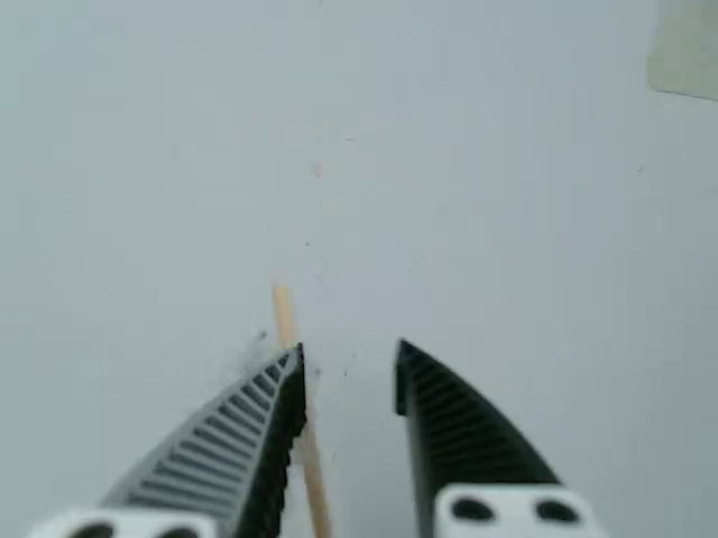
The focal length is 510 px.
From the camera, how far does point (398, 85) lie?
0.853 ft

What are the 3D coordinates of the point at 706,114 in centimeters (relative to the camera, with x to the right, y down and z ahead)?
(19.0, -8.5, 27.7)

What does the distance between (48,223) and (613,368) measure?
326mm

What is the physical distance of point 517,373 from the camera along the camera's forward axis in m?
0.303

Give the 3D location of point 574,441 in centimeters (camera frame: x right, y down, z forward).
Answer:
(13.6, 10.7, 31.9)

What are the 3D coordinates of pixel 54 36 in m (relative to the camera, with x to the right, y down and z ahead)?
(-0.142, -0.110, 0.237)

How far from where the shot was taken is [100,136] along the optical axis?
9.91 inches

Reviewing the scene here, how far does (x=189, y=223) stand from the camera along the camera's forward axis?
0.880ft

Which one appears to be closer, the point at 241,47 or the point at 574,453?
the point at 241,47

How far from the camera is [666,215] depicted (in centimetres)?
28.5

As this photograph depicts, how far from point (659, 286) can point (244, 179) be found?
0.242m

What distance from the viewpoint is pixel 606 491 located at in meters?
0.331

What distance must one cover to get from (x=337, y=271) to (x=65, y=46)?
0.558ft

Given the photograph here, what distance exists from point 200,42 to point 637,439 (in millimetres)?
343

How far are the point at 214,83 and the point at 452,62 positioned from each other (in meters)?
0.120

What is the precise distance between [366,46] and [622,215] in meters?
0.167

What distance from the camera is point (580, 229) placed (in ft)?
0.931

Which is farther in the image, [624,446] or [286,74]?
[624,446]

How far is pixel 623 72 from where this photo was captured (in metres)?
0.268

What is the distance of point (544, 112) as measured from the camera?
0.269 meters
